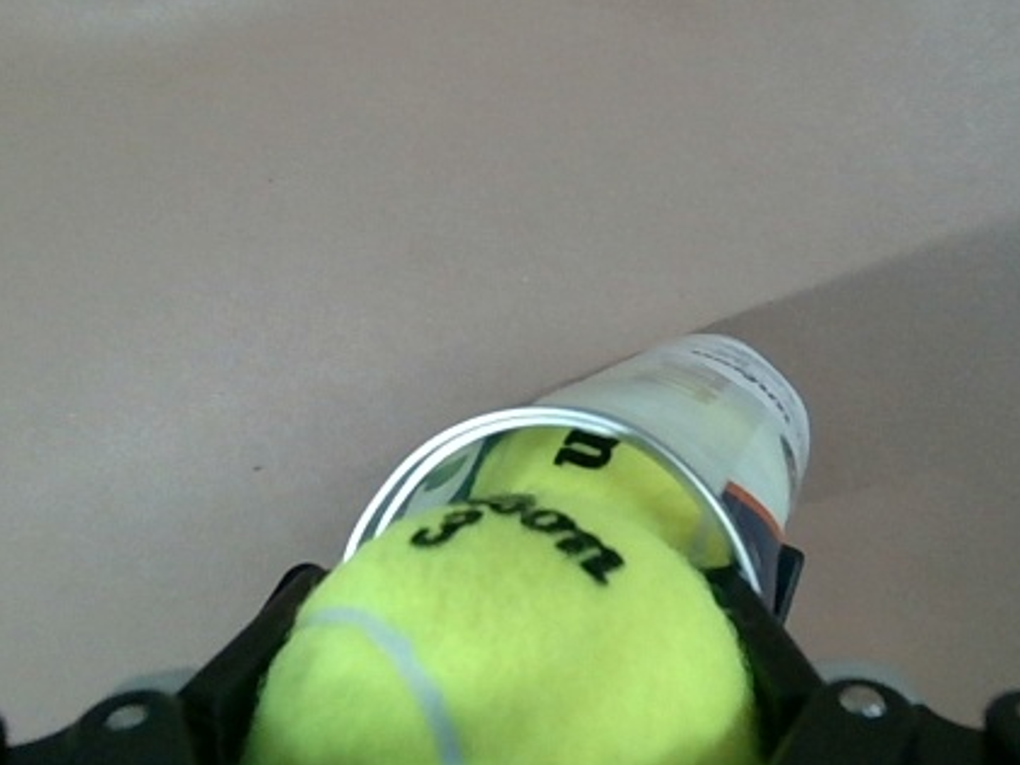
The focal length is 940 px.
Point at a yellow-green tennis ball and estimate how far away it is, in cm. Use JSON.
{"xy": [517, 664], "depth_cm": 10.4}
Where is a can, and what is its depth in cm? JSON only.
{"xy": [701, 403], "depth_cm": 20.7}
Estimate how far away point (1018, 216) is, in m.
0.332
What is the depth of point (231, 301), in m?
0.401
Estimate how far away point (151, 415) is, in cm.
41.2
